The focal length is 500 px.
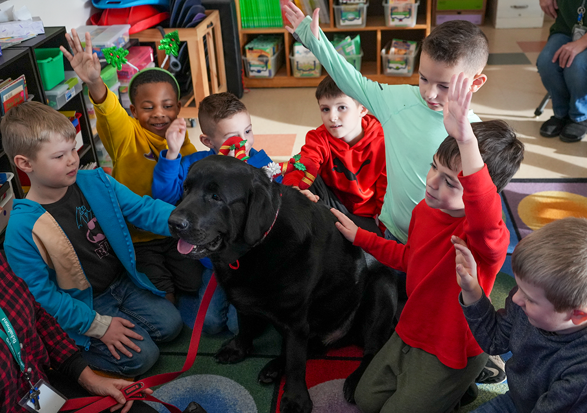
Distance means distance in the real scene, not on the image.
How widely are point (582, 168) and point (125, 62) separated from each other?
2.65m

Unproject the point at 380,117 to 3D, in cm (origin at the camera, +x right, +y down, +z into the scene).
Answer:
(33, -34, 190)

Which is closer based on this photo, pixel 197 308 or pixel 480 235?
pixel 480 235

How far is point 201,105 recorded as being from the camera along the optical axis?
2111 mm

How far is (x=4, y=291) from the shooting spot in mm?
1222

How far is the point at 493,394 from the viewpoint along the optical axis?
166 centimetres

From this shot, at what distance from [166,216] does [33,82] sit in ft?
3.70

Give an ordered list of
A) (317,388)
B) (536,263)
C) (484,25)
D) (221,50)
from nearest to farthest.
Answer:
1. (536,263)
2. (317,388)
3. (221,50)
4. (484,25)

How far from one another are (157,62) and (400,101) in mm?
2401

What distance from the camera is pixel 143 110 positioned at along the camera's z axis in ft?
7.10

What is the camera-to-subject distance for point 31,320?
4.26 feet

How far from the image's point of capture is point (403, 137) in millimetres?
1803

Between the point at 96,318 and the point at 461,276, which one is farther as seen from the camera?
the point at 96,318

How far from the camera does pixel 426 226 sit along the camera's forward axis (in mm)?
1479

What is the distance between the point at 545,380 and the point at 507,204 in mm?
1652

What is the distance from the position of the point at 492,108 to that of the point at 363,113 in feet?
6.96

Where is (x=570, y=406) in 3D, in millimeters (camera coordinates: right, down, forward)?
(584, 421, 1058)

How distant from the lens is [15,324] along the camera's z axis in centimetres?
124

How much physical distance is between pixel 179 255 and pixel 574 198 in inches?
81.0

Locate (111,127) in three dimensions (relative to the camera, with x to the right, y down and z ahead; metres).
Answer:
(-0.72, -0.31, 1.99)

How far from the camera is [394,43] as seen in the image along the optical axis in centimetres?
421

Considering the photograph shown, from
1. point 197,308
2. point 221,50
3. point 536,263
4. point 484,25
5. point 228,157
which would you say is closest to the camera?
point 536,263

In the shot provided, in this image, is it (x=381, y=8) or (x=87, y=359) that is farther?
(x=381, y=8)
